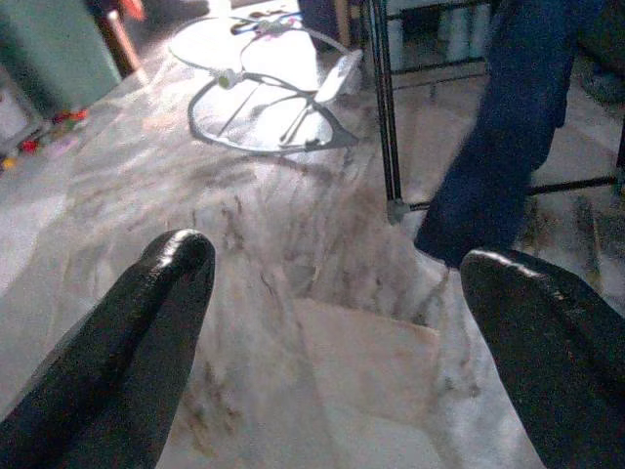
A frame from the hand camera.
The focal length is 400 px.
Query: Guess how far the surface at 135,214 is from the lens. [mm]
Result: About 1260mm
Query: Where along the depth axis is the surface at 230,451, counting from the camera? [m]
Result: About 0.740m
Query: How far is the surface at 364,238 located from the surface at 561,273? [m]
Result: About 0.966m
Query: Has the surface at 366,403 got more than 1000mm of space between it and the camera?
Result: No
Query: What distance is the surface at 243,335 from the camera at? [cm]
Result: About 90.3cm
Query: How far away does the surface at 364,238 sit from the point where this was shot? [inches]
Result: About 41.0in
